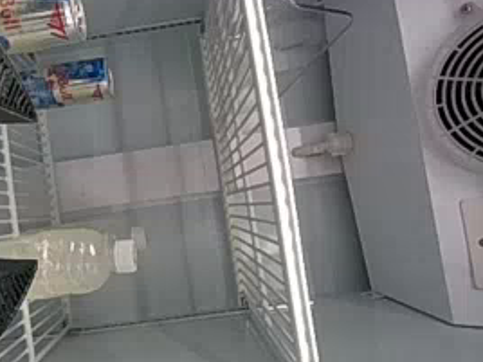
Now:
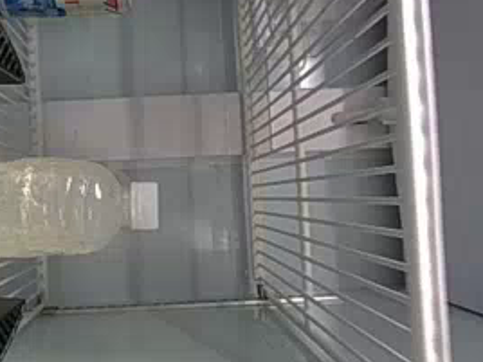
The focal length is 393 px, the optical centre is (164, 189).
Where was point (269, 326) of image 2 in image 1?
[244, 332]
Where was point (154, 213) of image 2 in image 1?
[131, 260]
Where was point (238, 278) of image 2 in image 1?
[227, 293]
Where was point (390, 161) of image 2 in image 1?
[346, 183]
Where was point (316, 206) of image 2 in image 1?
hidden
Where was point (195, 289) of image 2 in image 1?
[192, 304]
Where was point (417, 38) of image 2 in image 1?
[276, 145]
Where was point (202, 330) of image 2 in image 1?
[192, 338]
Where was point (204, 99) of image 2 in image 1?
[184, 148]
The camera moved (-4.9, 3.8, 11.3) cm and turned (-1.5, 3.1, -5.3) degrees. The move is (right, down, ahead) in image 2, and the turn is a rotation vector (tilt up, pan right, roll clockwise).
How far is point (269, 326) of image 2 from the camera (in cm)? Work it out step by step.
Same point in image 1: (244, 332)
Lens distortion: small
Corrected for the turn = (244, 332) rotated by (1.5, -3.1, 5.3) degrees = (209, 325)
Shift in x = 209 - 269 = -60 px
Pixels from centre = 209 - 164 = 45 px
Depth = (focal length * move right - pixels from centre * move ahead) / shift = (393 * (-4.9) - 45 * 11.3) / (-60) = (-1925.7 - 508.5) / (-60) = -2434.2 / (-60) = 40.6 cm
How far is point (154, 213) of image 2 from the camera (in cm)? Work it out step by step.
Same point in image 1: (131, 260)
Lens distortion: small
Corrected for the turn = (131, 260) rotated by (1.5, -3.1, 5.3) degrees = (104, 246)
Shift in x = 104 - 154 = -50 px
Pixels from centre = 104 - 164 = -60 px
Depth = (focal length * move right - pixels from centre * move ahead) / shift = (393 * (-4.9) - (-60) * 11.3) / (-50) = (-1925.7 - (-678)) / (-50) = -1247.7 / (-50) = 25.0 cm
